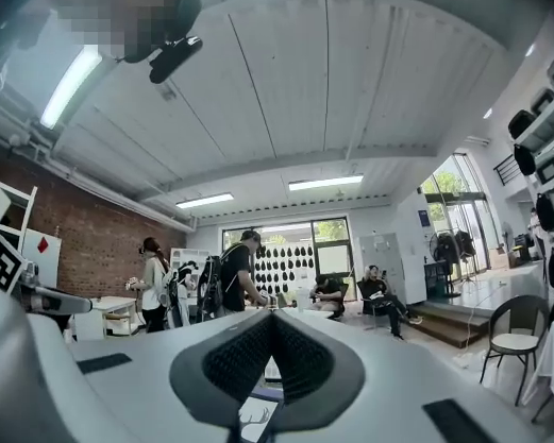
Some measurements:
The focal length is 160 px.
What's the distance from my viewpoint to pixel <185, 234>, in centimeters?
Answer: 467.1 centimeters
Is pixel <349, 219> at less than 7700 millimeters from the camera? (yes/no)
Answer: yes
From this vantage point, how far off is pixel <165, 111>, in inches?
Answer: 56.6 inches
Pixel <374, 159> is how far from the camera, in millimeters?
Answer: 2234 millimeters
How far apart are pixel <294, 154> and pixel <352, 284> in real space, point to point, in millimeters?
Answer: 3348 millimeters
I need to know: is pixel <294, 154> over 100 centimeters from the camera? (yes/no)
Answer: yes
